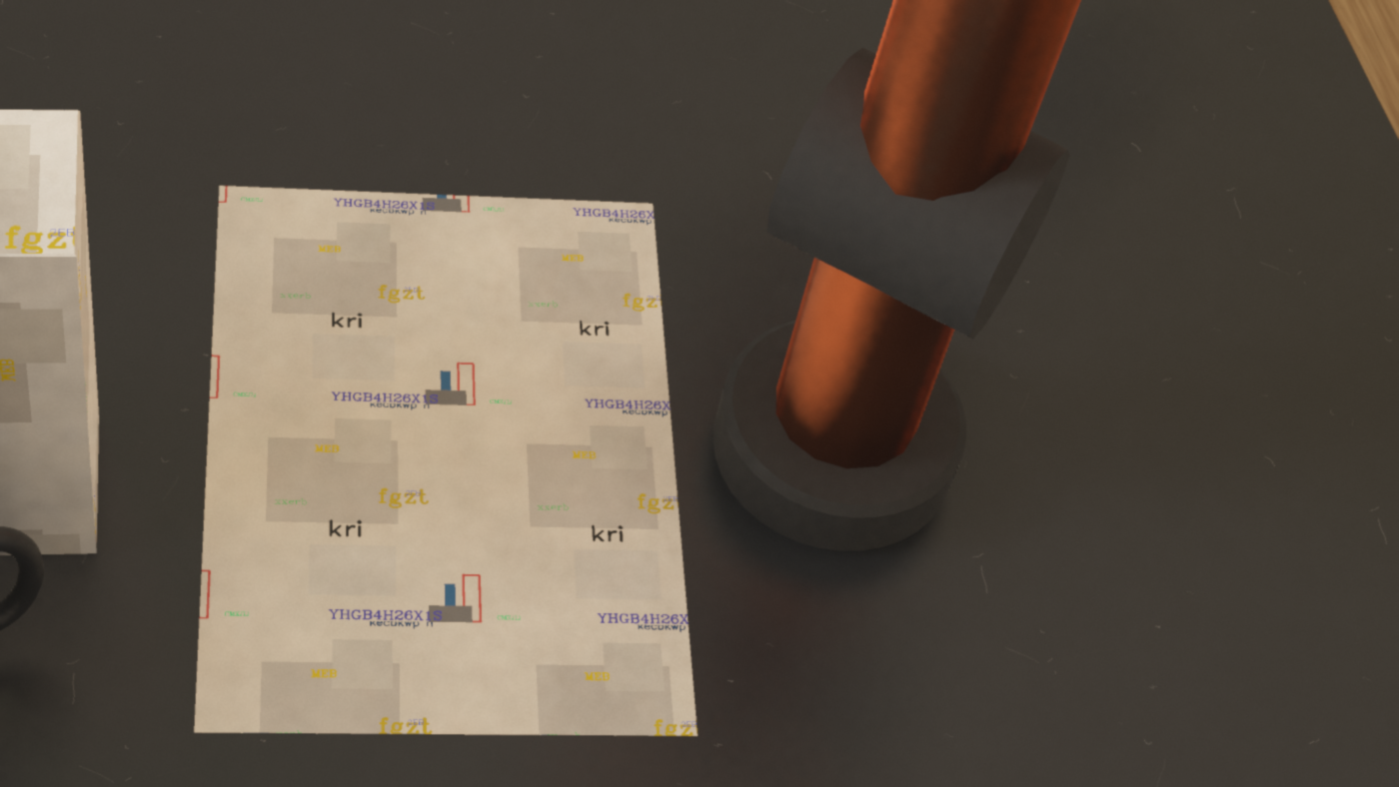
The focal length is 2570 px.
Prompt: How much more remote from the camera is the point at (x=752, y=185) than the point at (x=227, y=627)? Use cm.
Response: 19.5

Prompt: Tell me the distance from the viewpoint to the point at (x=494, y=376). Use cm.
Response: 119.0

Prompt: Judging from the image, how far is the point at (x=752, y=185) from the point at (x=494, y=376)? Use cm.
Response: 18.2

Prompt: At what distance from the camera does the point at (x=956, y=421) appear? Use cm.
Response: 117.0

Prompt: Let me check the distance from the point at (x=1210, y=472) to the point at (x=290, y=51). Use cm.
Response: 50.0

